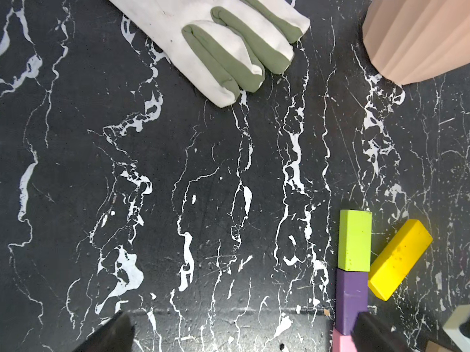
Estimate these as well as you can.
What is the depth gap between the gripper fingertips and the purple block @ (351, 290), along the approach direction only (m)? 0.108
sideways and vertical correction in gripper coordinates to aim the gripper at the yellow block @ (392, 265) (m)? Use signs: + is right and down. (0.159, 0.086)
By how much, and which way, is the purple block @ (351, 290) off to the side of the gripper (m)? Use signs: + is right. 0.109
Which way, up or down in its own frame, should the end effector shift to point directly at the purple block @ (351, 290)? down
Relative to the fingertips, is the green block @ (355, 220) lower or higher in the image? higher
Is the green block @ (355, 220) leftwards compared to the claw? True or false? false
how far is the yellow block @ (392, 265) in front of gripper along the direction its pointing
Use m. 0.128
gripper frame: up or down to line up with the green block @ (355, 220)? down
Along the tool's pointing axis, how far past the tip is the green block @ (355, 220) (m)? 0.144
